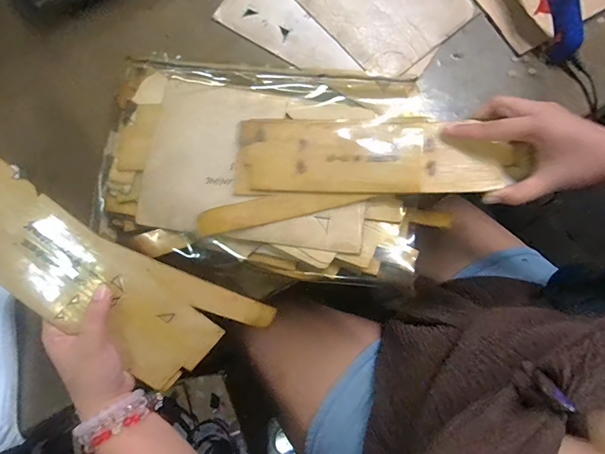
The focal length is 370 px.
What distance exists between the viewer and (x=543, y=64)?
1.407 ft

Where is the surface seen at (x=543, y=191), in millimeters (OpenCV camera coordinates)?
(211, -31, 326)

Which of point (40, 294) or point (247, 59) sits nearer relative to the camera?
point (40, 294)

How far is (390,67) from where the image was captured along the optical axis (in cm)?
42.6

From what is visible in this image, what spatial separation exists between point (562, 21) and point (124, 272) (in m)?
0.519

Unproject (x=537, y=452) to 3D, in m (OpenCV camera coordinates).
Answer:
(0.120, 0.115, 0.190)

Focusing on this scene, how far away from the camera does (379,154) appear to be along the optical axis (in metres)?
0.374

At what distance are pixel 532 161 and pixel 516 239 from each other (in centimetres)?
21.6

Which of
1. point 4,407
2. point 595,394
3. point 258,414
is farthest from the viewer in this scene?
point 258,414

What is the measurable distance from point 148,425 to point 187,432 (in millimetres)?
781

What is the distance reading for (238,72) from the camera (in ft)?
1.377

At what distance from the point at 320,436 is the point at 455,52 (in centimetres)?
47.4

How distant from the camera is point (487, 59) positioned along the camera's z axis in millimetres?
434

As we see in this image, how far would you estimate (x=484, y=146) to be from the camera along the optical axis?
0.351 meters

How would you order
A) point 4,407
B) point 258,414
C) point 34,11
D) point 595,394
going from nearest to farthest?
point 595,394
point 4,407
point 34,11
point 258,414

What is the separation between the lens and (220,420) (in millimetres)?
1016

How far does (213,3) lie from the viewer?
0.462 meters

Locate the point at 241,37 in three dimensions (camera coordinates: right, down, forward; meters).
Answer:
(-0.073, -0.226, 0.445)

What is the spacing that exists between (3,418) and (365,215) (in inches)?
15.66

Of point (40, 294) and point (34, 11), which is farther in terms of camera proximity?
point (34, 11)

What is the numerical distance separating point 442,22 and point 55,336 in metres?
0.521

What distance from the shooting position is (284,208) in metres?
0.366

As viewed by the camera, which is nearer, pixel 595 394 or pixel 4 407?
pixel 595 394
